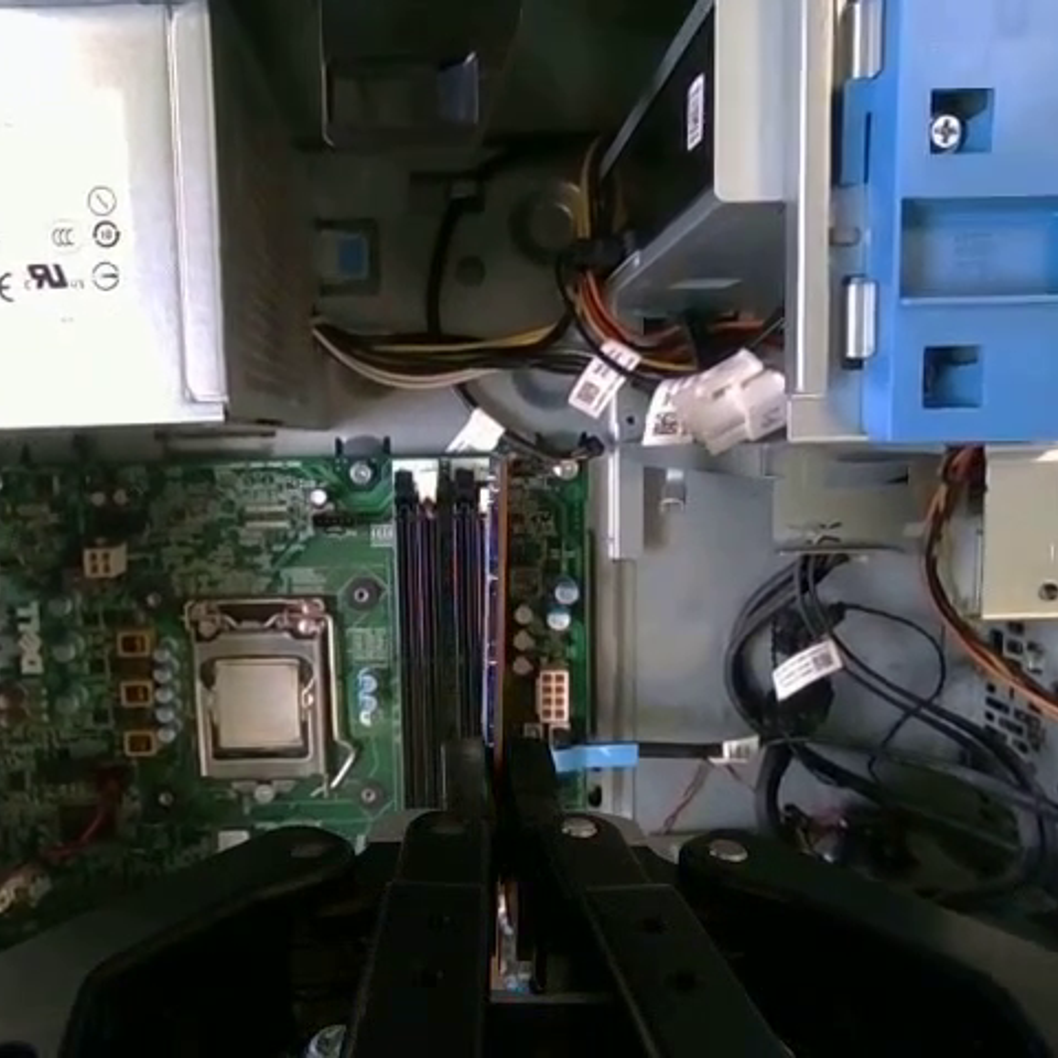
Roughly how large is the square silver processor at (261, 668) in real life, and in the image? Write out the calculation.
Actual size ≈ 6.6 cm
Edge pixels: (258, 600), (268, 778)
Size in pixels = sqrt((268 - 258)^2 + (778 - 600)^2) = 178 px
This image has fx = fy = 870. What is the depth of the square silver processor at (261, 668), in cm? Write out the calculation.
Distance from the camera = focal length * actual size / size in pixels = 870 * 6.6 / 178 = 32.3 cm
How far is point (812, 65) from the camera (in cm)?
15.2
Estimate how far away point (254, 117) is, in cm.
20.1
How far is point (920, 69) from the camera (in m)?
0.147
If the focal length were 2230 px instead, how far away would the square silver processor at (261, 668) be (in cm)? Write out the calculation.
Distance from the camera = focal length * actual size / size in pixels = 2230 * 6.6 / 178 = 82.7 cm
